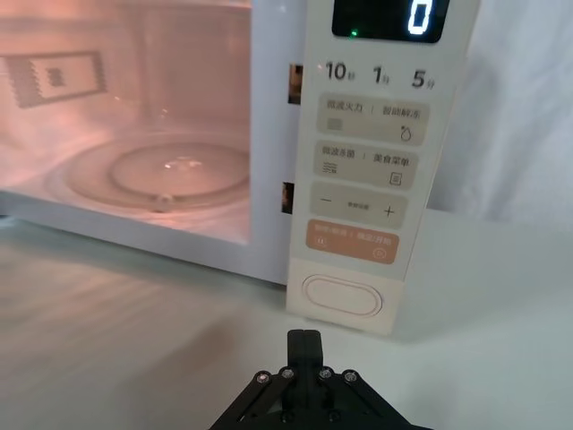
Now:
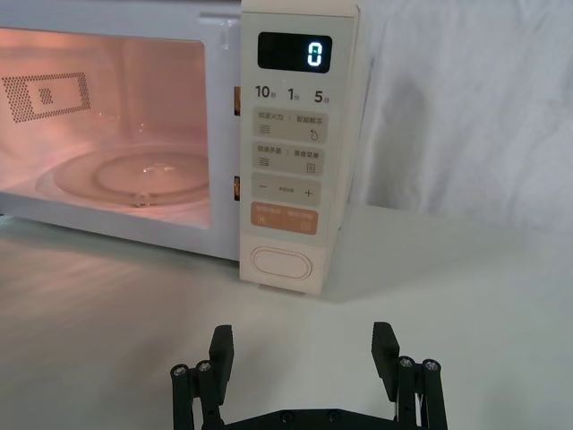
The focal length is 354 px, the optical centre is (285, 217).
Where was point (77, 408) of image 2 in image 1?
out of view
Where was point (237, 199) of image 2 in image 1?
[287, 211]
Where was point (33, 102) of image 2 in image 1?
[40, 84]
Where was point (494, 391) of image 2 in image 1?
out of view
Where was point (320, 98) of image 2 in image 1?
[420, 82]
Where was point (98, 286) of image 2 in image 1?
[113, 313]
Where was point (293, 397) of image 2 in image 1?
out of view
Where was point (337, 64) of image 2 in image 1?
[453, 31]
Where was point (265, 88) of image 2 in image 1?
[340, 66]
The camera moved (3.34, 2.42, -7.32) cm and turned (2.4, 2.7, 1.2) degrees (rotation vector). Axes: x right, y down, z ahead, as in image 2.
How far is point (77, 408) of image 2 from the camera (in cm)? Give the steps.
In image 1: out of view, so can't triangulate
Depth ~ 23.3 cm
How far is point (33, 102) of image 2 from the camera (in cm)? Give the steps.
In image 1: (40, 84)
Lens distortion: small
With the camera's turn undone = (40, 84) rotated by (-2.4, -2.7, -1.2) degrees = (16, 102)
Disparity in x = 16 - 33 = -17 px
Pixels from centre = 16 - 285 = -269 px
Depth = (focal length * move right - pixels from centre * move ahead) / disparity = (354 * 3.34 - (-269) * (-7.32)) / (-17) = (1182.36 - 1969.08) / (-17) = -786.72 / (-17) = 46.3 cm
